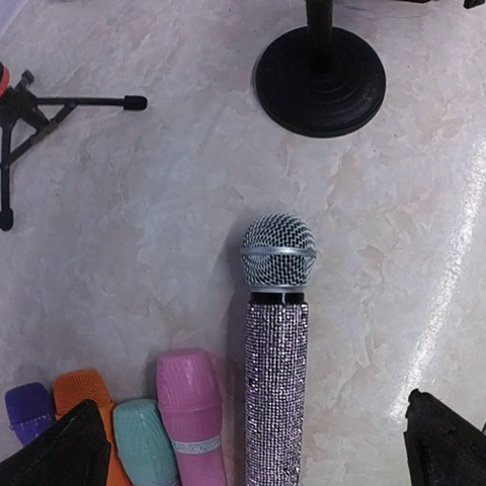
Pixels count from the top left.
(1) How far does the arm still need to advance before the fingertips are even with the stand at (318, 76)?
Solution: 23.8 cm
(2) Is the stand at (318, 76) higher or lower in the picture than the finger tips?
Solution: higher
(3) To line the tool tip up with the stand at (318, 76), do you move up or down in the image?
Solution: up
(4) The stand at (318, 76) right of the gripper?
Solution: yes
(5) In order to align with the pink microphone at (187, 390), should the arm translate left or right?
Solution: left
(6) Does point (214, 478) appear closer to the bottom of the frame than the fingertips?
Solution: yes
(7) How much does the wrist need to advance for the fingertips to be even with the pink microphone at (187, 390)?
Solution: 9.2 cm
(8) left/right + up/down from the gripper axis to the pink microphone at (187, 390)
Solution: left 4.2 cm, down 9.5 cm
